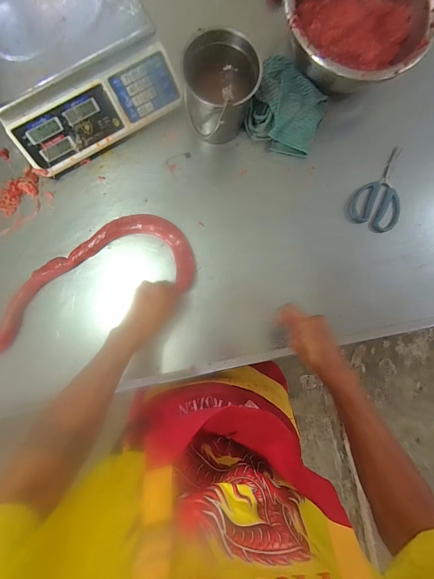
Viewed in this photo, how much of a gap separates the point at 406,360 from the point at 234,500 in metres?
1.565

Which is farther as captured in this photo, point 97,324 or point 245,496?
point 97,324

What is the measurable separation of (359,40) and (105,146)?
0.549 metres

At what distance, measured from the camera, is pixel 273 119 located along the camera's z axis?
0.553 m

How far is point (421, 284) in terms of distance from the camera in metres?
0.615

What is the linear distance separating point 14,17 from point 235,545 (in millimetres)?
812

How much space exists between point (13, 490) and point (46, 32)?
683 mm

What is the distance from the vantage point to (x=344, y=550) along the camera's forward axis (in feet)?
0.710

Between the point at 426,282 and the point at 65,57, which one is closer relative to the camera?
the point at 65,57

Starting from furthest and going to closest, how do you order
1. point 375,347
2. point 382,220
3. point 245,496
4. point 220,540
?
point 375,347 → point 382,220 → point 245,496 → point 220,540

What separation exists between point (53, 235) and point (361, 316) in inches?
27.39

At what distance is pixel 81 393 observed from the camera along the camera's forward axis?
36.3 centimetres

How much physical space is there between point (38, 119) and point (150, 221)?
260 millimetres

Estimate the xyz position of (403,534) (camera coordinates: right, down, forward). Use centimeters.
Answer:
(22.3, 29.3, 32.5)

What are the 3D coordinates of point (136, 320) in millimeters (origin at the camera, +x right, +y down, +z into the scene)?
(-130, 50, 441)

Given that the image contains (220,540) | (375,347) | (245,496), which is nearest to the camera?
(220,540)

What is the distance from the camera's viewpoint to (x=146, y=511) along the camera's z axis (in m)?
0.241

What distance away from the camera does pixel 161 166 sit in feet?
1.873

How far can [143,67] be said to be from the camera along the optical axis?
0.509 metres

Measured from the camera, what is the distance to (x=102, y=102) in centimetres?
50.8

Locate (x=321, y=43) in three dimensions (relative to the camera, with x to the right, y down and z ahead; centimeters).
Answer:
(20.9, -49.1, 54.4)

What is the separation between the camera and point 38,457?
30.3 cm
